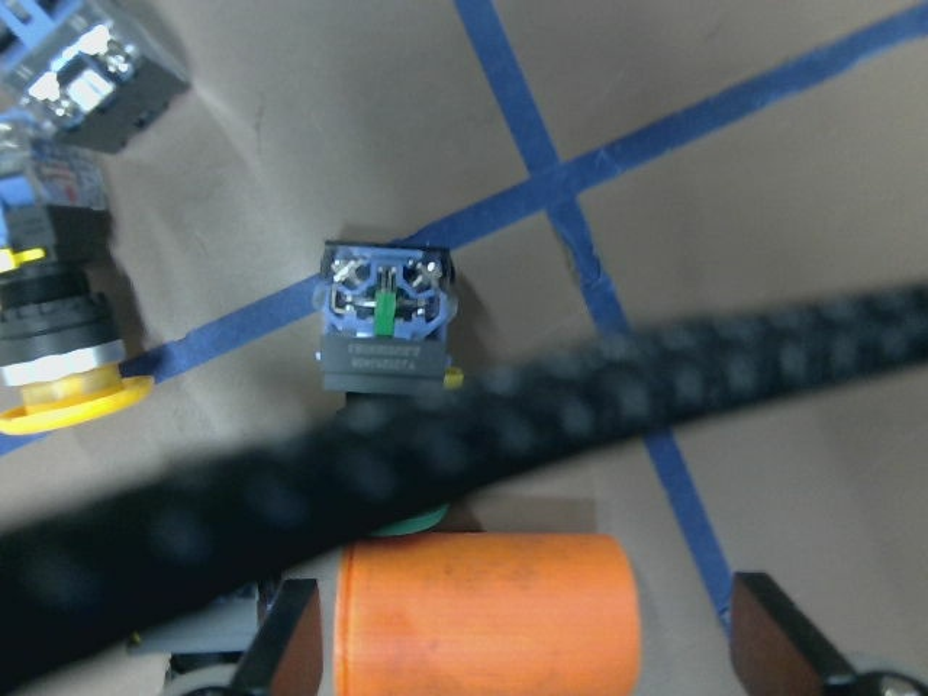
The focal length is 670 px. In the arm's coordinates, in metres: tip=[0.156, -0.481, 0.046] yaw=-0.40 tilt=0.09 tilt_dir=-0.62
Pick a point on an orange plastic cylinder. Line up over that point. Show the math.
Orange plastic cylinder: pixel (450, 615)
Spot straight below the gripper: (492, 502)
Error right in the image ≈ -0.015 m
Error up in the image ≈ -0.017 m
Image right, in the arm's axes = (cos(yaw), sin(yaw)) = (cos(-0.40), sin(-0.40)) = (0.921, -0.389)
Image up, in the arm's axes = (-sin(yaw), cos(yaw)) = (0.389, 0.921)
Move = error right * image right + error up * image up = -0.015 * (0.921, -0.389) + (-0.017) * (0.389, 0.921) = (-0.020, -0.010) m
Target = tip + move = (0.156, -0.481) + (-0.020, -0.010) = (0.136, -0.491) m
Distance to move = sqrt((-0.020)^2 + (-0.010)^2) = 0.022 m
Lined up before the move (within 0.02 m)? 0.022 >= 0.02, so no
